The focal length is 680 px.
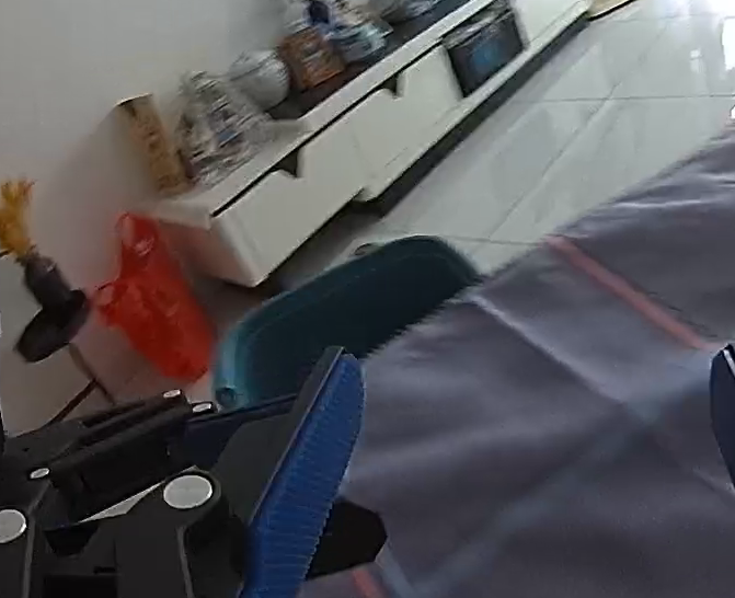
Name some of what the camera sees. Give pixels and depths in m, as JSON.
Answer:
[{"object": "red bag", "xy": [149, 298], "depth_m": 1.677}, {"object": "white TV cabinet", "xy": [368, 110], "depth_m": 1.929}]

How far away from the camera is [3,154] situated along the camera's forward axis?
1.572 metres

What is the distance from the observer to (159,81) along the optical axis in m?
1.831

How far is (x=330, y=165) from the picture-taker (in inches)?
74.02

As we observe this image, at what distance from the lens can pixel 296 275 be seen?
1.971 meters

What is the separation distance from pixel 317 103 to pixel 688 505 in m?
1.770

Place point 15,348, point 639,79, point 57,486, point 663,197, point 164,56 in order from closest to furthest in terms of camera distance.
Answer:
point 57,486 < point 663,197 < point 15,348 < point 164,56 < point 639,79

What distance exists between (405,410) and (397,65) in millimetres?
1841

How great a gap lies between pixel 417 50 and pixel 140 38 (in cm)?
87.0

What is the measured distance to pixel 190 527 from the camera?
0.256ft

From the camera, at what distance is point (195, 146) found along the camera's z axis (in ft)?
5.932

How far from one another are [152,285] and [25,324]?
385 millimetres

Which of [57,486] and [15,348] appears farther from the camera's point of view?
[15,348]

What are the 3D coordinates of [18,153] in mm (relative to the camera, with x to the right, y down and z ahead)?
(-951, -331, 1596)

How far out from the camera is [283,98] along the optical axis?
77.22 inches

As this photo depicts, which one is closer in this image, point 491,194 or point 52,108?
point 52,108

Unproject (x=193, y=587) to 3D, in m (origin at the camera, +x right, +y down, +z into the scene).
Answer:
(-0.021, 0.032, 0.069)

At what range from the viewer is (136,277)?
1.690 m
